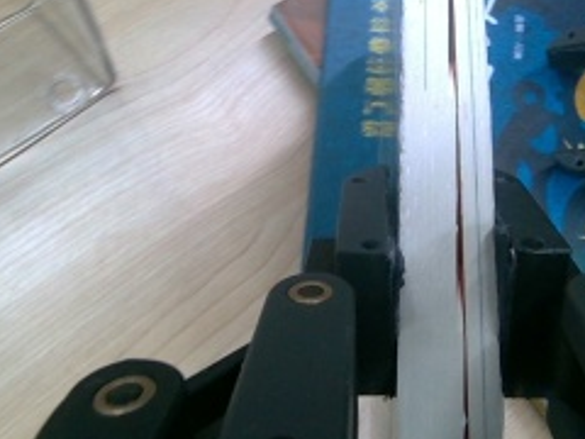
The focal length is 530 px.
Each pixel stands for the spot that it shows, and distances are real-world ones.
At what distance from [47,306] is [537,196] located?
20.7 centimetres

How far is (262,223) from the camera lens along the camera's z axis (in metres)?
0.236

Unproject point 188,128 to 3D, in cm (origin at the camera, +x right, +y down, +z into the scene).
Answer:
(-4.3, -4.0, 23.6)

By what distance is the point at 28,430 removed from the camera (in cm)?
21.6

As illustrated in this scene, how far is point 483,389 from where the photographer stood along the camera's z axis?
0.261ft

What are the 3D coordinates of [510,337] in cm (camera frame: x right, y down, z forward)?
(3.4, 1.9, 7.9)

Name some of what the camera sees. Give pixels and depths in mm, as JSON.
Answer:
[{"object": "book", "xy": [432, 93], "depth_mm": 94}]

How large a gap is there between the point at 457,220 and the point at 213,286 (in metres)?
0.158

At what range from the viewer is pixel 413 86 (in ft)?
0.309

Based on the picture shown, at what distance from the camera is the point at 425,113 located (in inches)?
3.66

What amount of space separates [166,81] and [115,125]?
0.028 m

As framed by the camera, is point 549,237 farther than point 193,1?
No

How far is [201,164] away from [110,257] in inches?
2.04

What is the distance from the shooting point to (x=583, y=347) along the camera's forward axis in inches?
2.47

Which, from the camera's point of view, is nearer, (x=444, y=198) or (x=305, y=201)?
(x=444, y=198)

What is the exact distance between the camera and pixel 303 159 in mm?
242

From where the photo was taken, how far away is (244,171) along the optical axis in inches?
9.35

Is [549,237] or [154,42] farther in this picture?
[154,42]
